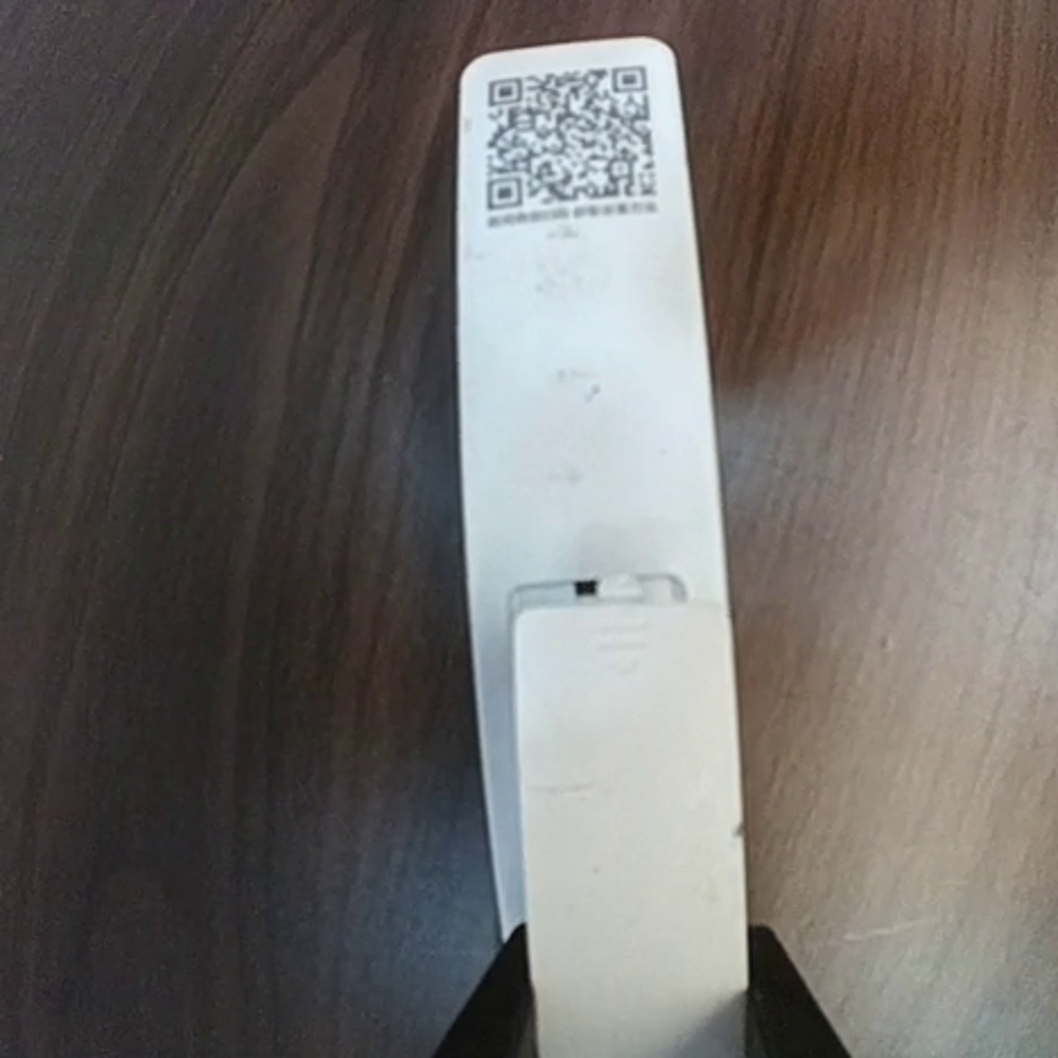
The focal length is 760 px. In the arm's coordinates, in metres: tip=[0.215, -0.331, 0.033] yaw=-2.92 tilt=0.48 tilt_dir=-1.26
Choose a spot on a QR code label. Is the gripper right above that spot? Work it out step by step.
QR code label: at (573, 152)
Going straight down, the gripper lands at: (641, 960)
Error right in the picture ≈ -0.012 m
Error up in the picture ≈ 0.115 m
Picture right, in the arm's axes = (cos(yaw), sin(yaw)) = (cos(-2.92), sin(-2.92)) = (-0.976, -0.220)
Picture up, in the arm's axes = (-sin(yaw), cos(yaw)) = (0.220, -0.976)
Move = error right · picture right + error up · picture up = -0.012 · (-0.976, -0.220) + 0.115 · (0.220, -0.976) = (0.037, -0.110) m
New position = tip + move = (0.215, -0.331) + (0.037, -0.110) = (0.252, -0.441) m
Length of the move = √(0.037² + (-0.110)²) = 0.116 m
Lined up (within 0.02 m)? 0.116 ≥ 0.02, so no
